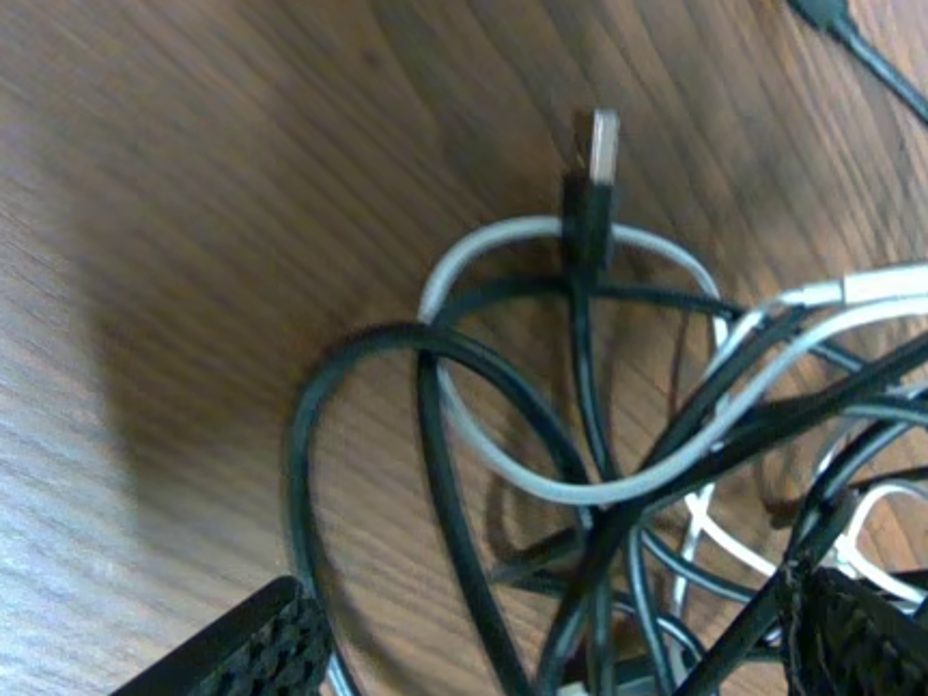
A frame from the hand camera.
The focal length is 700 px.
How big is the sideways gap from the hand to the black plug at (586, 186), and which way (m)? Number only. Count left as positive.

-0.007

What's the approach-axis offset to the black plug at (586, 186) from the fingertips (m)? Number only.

0.075

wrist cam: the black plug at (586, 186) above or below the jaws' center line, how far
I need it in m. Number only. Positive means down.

-0.042

